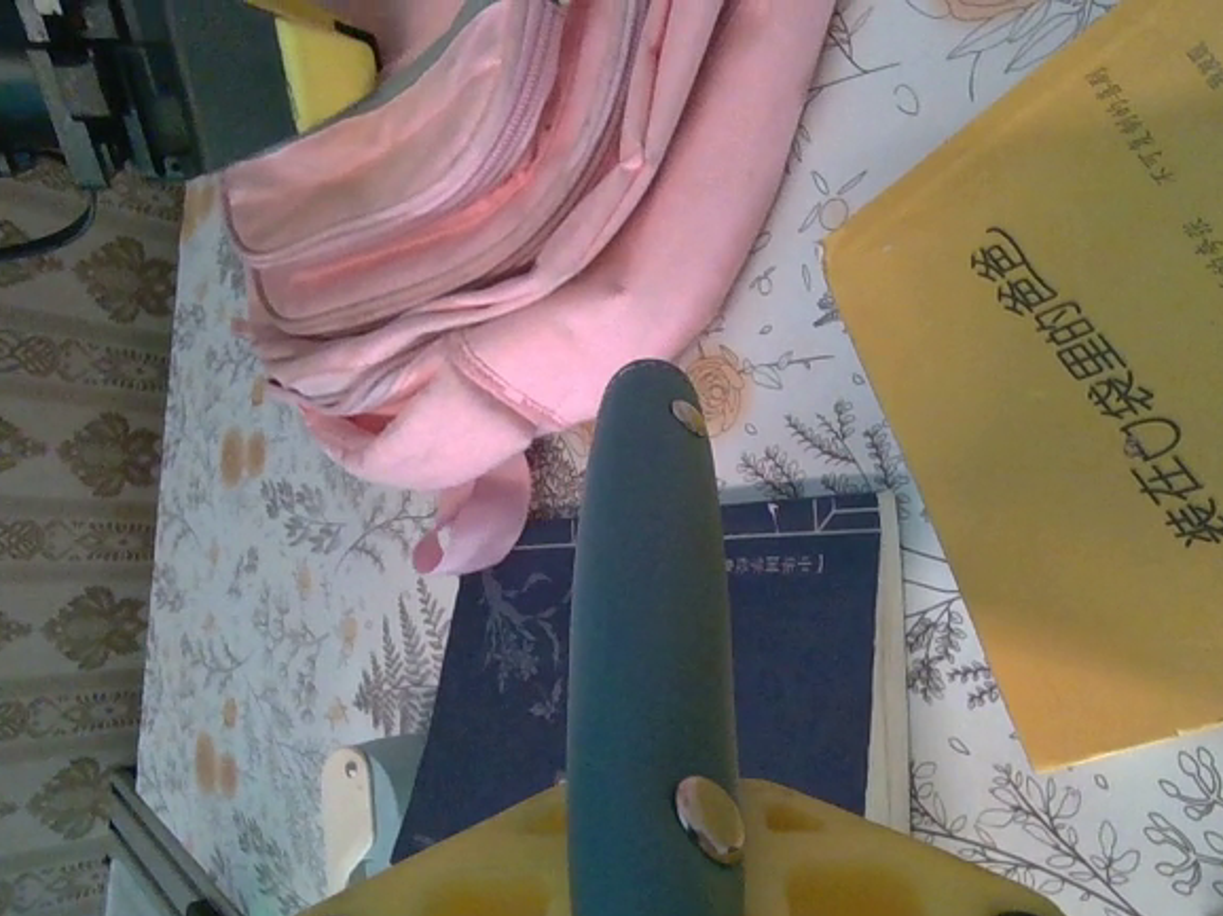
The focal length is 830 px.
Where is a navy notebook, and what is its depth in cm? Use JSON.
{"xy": [811, 601], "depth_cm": 21.6}
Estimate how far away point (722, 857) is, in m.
0.063
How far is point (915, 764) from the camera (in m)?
0.210
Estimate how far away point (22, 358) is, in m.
0.615
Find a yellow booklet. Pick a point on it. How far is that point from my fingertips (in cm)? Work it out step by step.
Where the fingertips would meet: pixel (670, 821), depth ≈ 9.3 cm
Yellow booklet: pixel (1084, 301), depth ≈ 17.3 cm
Forward = object depth - fingertip depth = 17.3 - 9.3 = 8.0 cm
Right of the fingertips ≈ 8.8 cm
Down from the fingertips ≈ -7.9 cm
Distance = √(forward² + right² + down²) = √(8.0² + 8.8² + (-7.9)²) = 14.3 cm
